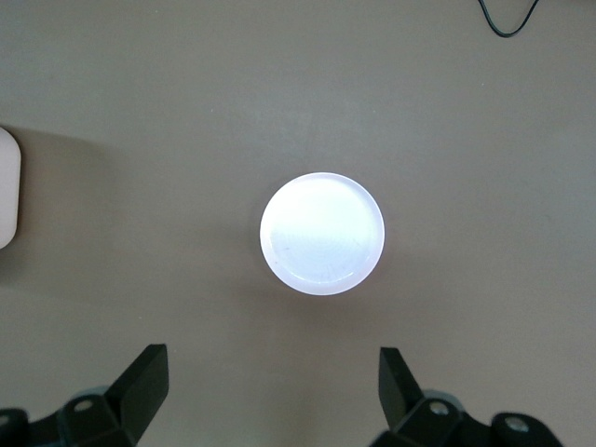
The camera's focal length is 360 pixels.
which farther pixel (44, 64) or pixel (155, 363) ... pixel (44, 64)
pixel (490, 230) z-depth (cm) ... 54
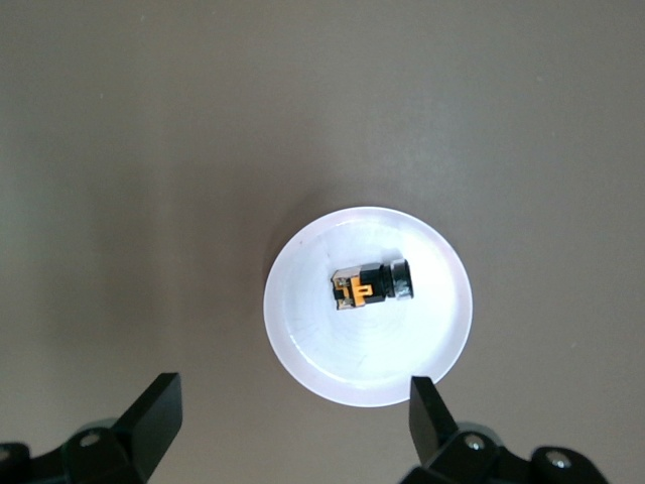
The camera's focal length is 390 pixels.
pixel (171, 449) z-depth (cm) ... 40
